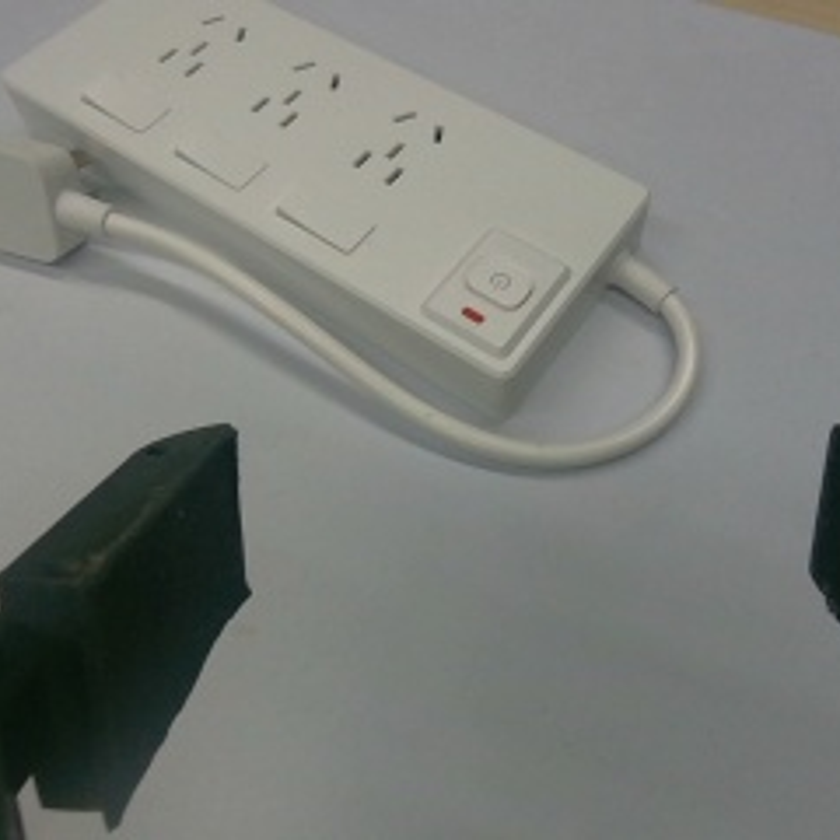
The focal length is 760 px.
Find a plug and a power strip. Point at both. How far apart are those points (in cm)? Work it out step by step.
Plug: at (12, 173), depth ≈ 23.1 cm
Power strip: at (435, 229), depth ≈ 23.0 cm
Offset across the image ≈ 13.1 cm
Depth offset = 23.1 - 23.0 = 0.1 cm
Distance = sqrt(offset across the image^2 + depth offset^2) = sqrt(13.1^2 + 0.1^2) = 13.1 cm
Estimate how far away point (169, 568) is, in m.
0.079
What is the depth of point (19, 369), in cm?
23.5
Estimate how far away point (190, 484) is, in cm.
8.4
